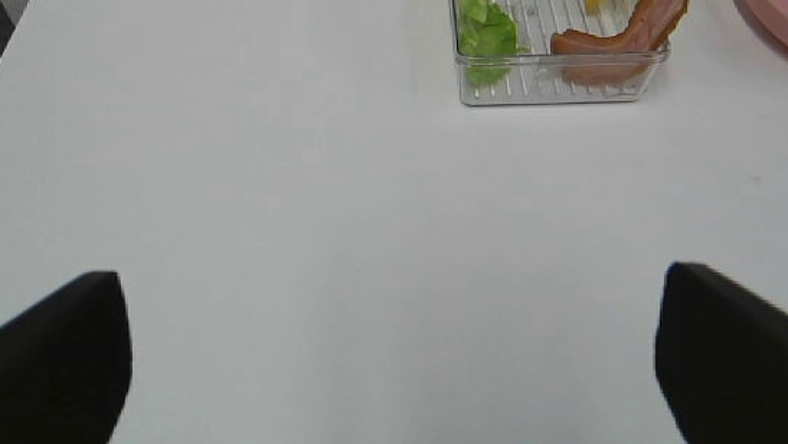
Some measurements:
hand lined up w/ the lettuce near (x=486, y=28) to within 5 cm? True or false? False
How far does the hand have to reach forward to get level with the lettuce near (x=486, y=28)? 368 mm along the approach axis.
